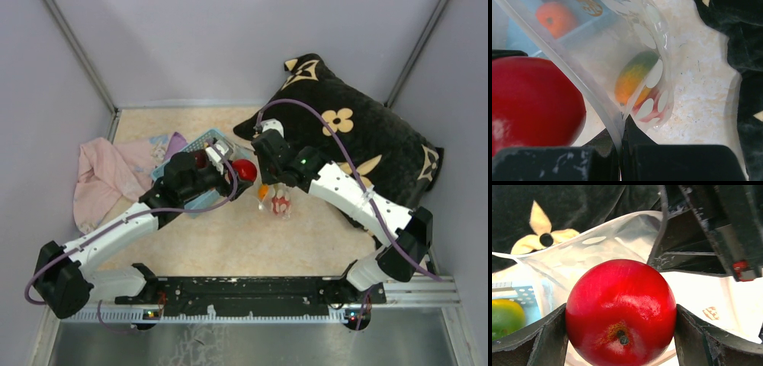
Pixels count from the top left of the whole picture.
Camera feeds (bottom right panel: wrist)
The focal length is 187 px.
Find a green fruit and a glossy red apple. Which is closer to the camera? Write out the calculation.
Green fruit: pixel (497, 318), depth ≈ 29.4 cm
Glossy red apple: pixel (621, 313), depth ≈ 10.5 cm
Compare the depths: 10.5 < 29.4
Answer: glossy red apple
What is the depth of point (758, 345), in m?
0.069
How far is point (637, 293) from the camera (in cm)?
10.7
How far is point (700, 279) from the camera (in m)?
0.442
